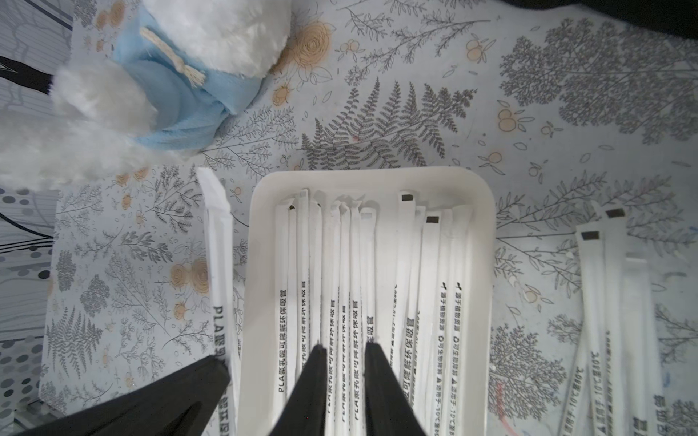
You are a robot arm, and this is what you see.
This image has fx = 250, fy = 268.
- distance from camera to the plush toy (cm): 17.1
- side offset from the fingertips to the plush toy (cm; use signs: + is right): -14.4
